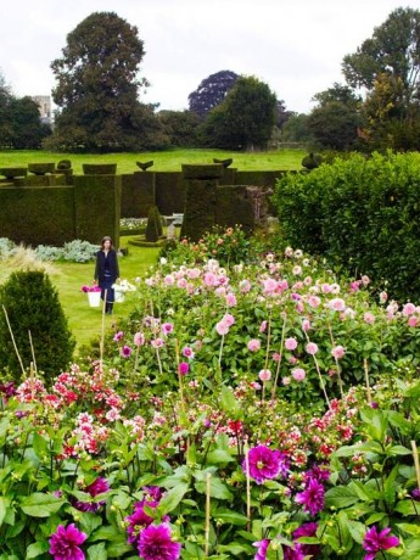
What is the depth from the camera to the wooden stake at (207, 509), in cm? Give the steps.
Edge pixels: (208, 473), (206, 556)
True size parallel to the image plane ~ 28.1 cm
Apparent size = sqrt((208 - 206)**2 + (556 - 473)**2) = 83 px
Focal length ~ 760 px
Depth = focal length * true size / apparent size = 760 * 28.1 / 83 = 257.3 cm
